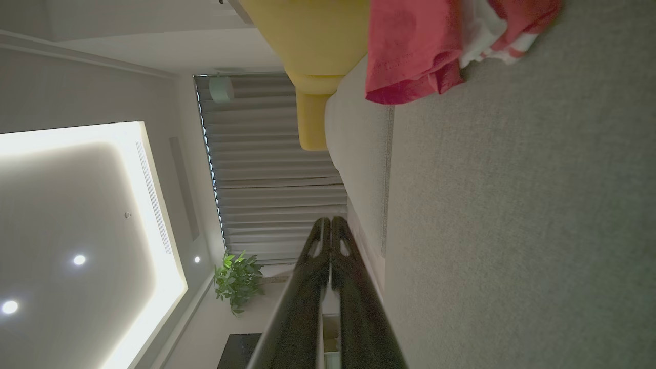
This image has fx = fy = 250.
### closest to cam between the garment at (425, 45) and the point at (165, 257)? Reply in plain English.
The nearer one is the garment at (425, 45).

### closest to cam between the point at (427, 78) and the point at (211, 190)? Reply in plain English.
The nearer one is the point at (427, 78).

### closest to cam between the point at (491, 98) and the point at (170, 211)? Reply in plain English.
The nearer one is the point at (491, 98).

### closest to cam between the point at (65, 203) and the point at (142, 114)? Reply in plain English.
The nearer one is the point at (65, 203).

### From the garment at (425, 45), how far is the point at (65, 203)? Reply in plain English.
It's about 265 cm.

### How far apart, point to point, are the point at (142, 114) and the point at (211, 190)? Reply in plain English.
Roughly 136 cm in a straight line.

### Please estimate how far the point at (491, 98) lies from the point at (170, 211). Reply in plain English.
About 364 cm, straight-line.

